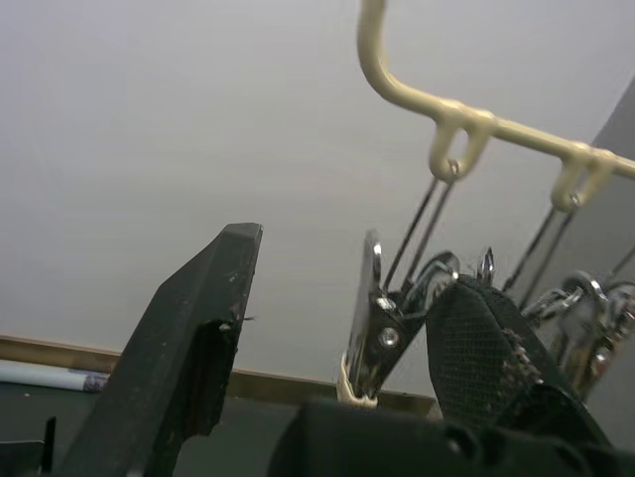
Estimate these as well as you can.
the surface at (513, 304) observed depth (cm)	8
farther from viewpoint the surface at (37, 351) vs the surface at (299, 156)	surface at (37, 351)
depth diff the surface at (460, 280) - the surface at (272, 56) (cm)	-47
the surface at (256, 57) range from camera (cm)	56
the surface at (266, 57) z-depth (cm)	56
